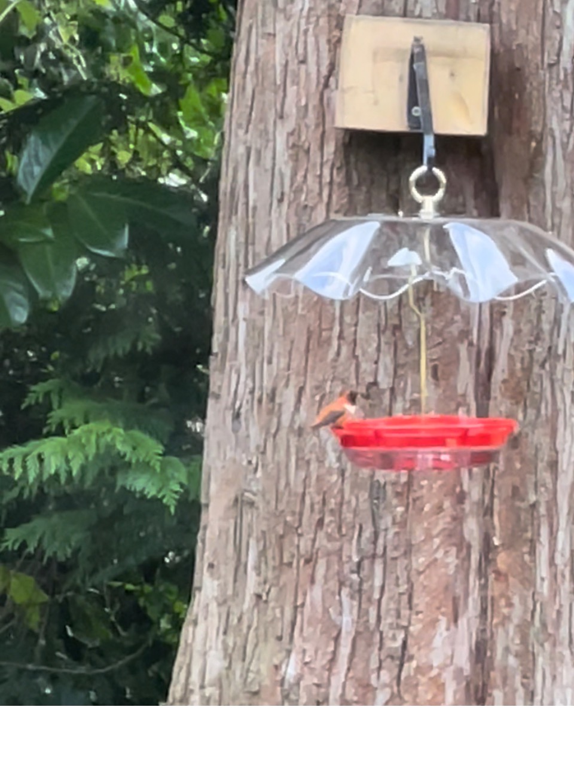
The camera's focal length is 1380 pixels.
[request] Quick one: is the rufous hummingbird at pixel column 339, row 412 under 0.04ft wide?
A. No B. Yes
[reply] A
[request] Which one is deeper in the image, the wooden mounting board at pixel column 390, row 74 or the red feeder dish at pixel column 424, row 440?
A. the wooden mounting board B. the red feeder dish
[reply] A
